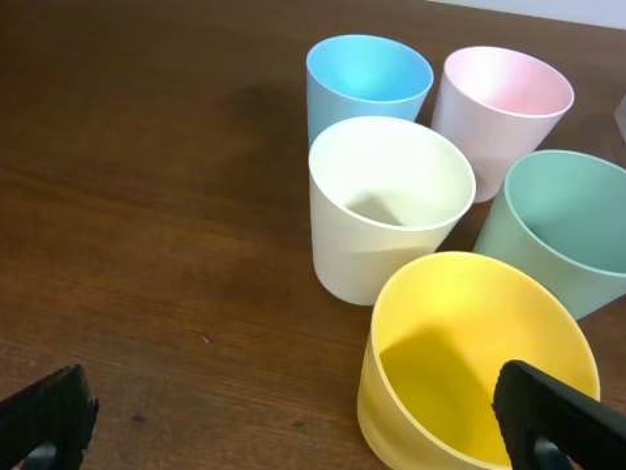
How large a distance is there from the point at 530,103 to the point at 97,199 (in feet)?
0.971

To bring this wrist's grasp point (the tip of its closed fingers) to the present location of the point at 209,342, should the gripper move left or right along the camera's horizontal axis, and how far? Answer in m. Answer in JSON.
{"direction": "left", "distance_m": 0.052}

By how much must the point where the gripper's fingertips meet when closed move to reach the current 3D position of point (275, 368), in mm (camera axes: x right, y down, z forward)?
(-15, 36, 124)

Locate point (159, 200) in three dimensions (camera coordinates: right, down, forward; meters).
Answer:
(-0.105, -0.024, 0.286)

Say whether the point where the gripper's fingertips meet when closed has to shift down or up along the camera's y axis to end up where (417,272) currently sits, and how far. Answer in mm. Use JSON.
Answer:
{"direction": "up", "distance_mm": 20}

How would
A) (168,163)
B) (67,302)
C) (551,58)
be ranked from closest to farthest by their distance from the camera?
(67,302), (168,163), (551,58)

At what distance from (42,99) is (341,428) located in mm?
348

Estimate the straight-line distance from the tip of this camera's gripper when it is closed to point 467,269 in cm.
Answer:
10.2

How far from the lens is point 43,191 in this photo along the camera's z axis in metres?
0.282

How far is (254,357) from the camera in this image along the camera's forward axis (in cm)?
22.2

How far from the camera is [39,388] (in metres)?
0.077

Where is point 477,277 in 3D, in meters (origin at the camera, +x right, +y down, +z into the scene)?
(0.066, 0.017, 0.172)

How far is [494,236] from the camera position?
20.2 centimetres

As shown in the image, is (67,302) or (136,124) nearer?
(67,302)

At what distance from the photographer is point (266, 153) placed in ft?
1.069

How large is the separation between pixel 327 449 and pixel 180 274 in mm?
127

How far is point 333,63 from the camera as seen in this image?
274 millimetres

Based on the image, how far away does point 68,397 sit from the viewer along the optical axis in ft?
0.275

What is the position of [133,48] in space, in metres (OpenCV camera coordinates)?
(-0.177, -0.183, 0.409)

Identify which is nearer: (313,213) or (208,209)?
(313,213)

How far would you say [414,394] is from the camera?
0.695ft

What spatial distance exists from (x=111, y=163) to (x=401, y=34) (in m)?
0.341

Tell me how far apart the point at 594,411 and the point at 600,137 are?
386 millimetres

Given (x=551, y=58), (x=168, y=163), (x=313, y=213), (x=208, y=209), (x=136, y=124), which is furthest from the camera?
(x=551, y=58)

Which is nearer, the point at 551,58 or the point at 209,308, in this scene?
the point at 209,308

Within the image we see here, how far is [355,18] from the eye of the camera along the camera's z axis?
48.8 centimetres

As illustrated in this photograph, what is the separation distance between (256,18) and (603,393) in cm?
46.0
